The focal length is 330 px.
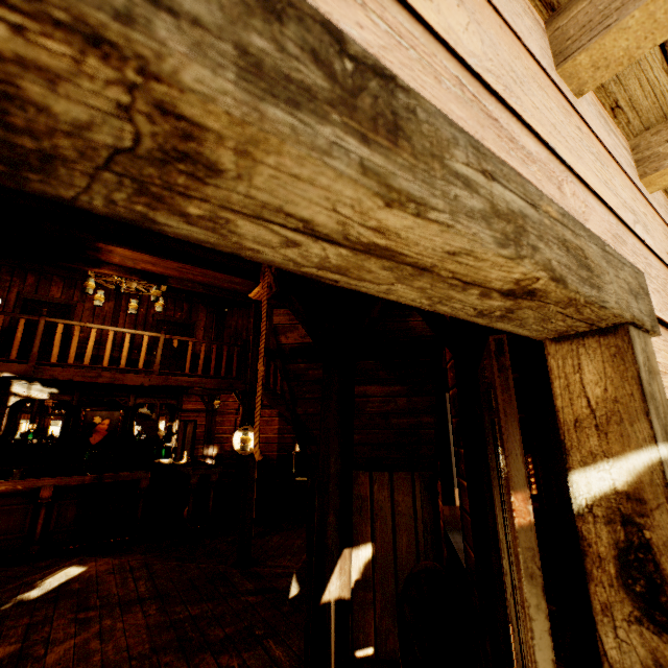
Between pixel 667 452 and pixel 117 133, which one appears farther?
pixel 667 452

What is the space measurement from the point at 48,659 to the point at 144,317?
8.60 meters

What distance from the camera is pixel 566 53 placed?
2.74 ft

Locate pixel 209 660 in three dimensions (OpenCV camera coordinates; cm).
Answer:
(-108, 282, 288)

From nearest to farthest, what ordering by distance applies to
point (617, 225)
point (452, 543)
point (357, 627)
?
point (617, 225) → point (357, 627) → point (452, 543)

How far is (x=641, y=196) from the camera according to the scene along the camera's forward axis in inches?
46.0

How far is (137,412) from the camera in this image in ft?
26.7

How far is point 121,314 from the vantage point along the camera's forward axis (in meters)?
9.81

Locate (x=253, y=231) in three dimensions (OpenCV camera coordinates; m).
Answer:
(-0.08, -0.10, 0.32)

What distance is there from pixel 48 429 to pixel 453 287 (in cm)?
940

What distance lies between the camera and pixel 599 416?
24.9 inches

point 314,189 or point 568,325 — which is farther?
point 568,325

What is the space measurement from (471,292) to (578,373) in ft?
1.27

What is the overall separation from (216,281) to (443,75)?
1.81 metres

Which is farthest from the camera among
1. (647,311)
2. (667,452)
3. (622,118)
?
(622,118)

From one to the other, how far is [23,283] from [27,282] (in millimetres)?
88

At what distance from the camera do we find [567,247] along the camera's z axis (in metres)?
0.50

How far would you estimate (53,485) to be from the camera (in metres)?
5.34

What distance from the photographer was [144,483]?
19.8 ft

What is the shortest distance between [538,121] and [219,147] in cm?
72

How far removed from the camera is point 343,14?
350mm

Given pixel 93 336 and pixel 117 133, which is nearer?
pixel 117 133

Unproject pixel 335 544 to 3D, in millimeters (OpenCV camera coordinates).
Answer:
(8, 1122, 1782)
